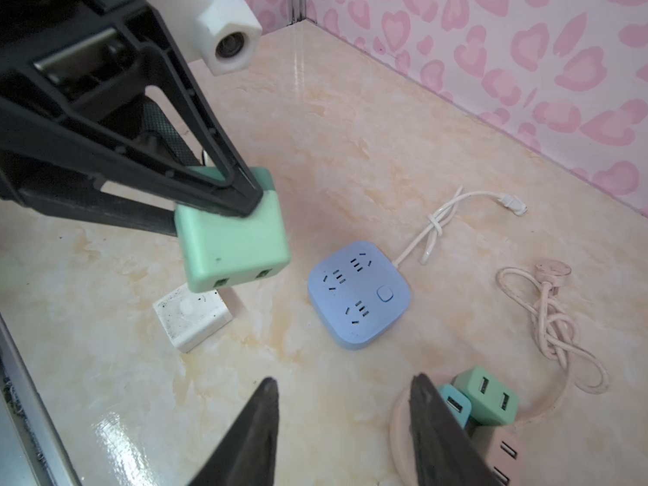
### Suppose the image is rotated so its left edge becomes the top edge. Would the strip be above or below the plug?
below

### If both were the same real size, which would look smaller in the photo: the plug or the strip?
the strip

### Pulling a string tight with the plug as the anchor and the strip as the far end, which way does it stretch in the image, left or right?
right

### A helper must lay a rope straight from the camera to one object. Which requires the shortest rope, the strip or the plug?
the plug

